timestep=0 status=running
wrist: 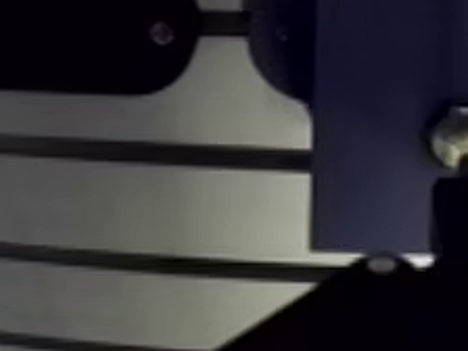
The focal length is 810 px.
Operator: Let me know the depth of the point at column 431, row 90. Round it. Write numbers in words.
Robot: Eighteen centimetres.
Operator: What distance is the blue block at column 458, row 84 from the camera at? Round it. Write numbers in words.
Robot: Eighteen centimetres.
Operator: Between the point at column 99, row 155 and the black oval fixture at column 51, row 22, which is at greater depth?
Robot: The point at column 99, row 155.
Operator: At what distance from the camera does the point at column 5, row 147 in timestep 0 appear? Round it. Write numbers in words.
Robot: Thirty centimetres.
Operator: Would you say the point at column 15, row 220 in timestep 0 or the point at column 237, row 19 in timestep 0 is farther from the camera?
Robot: The point at column 15, row 220 in timestep 0.
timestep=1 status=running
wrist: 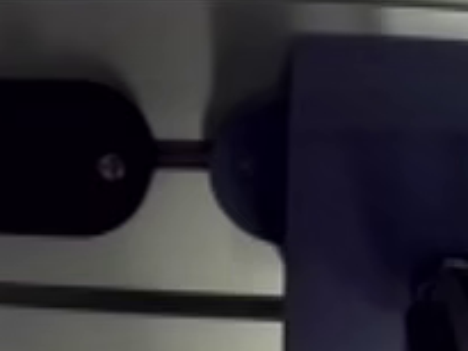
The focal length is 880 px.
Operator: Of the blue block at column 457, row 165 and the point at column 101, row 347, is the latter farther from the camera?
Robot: Yep.
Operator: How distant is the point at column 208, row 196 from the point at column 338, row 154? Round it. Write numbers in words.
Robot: Nine centimetres.
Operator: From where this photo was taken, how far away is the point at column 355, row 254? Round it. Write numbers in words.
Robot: Eighteen centimetres.
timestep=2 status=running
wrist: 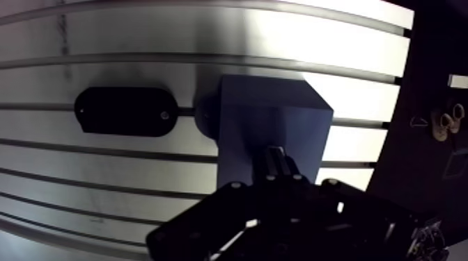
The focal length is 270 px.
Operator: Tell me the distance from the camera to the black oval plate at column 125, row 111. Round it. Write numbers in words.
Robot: Twenty-three centimetres.
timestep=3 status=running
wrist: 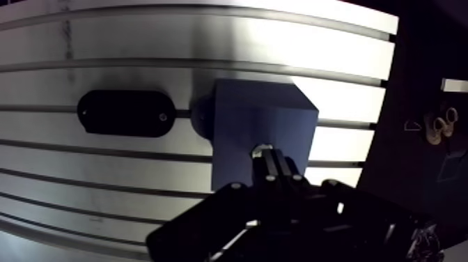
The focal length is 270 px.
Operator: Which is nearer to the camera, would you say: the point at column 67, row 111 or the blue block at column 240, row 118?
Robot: The blue block at column 240, row 118.
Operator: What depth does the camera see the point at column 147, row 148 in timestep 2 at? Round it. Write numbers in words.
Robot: Twenty-six centimetres.
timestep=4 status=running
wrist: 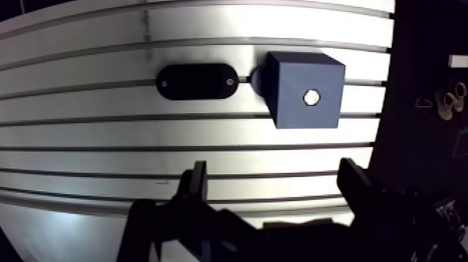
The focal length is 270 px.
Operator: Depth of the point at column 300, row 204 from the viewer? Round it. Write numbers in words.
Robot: Forty-four centimetres.
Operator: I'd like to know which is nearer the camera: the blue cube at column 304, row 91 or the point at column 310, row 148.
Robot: The blue cube at column 304, row 91.
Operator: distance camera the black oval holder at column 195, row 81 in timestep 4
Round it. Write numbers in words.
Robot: Thirty-three centimetres.
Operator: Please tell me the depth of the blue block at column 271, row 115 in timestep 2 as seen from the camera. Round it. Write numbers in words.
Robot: Seventeen centimetres.
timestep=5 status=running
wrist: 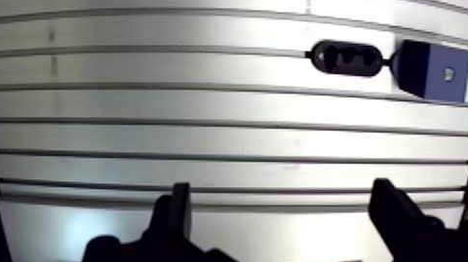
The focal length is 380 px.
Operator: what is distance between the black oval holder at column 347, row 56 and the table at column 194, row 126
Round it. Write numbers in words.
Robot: Twenty-three centimetres.
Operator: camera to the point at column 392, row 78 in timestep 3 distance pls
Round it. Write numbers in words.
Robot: One hundred twenty-one centimetres.
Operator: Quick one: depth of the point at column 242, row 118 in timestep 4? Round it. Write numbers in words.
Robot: Thirty-seven centimetres.
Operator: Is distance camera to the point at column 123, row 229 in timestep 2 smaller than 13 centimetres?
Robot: Nope.
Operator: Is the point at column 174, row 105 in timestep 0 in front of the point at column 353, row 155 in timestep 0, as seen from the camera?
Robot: Nope.
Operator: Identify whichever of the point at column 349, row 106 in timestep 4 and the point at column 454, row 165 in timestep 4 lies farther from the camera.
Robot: The point at column 454, row 165 in timestep 4.
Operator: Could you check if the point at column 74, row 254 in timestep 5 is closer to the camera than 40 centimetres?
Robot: Nope.
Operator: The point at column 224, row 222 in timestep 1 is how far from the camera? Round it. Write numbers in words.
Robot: Twenty-six centimetres.
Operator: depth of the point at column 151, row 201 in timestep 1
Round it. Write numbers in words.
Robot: Twenty-six centimetres.
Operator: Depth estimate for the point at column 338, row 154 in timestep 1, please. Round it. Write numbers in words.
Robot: Seventeen centimetres.
